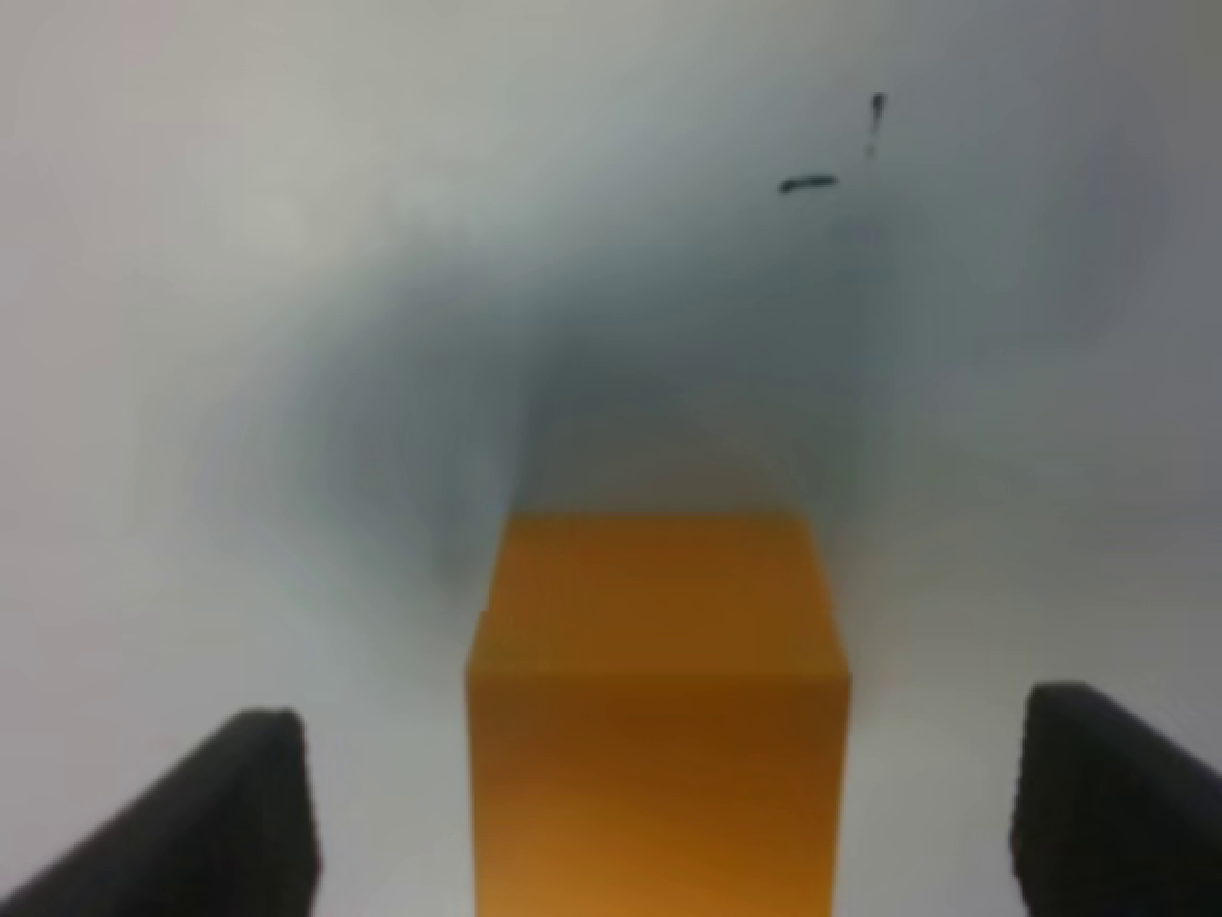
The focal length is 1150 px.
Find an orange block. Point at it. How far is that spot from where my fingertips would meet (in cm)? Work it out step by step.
Where the fingertips would meet: pixel (651, 761), depth ≈ 12.0 cm
Orange block: pixel (659, 673), depth ≈ 11.8 cm
Ahead = object depth - fingertip depth = 11.8 - 12.0 = -0.2 cm
Right of the fingertips ≈ 0.1 cm
Down from the fingertips ≈ -0.9 cm
Distance = √(ahead² + right² + down²) = √((-0.2)² + 0.1² + (-0.9)²) = 0.9 cm
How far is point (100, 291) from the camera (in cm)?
14.4
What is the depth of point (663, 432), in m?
0.149
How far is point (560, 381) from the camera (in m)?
0.147
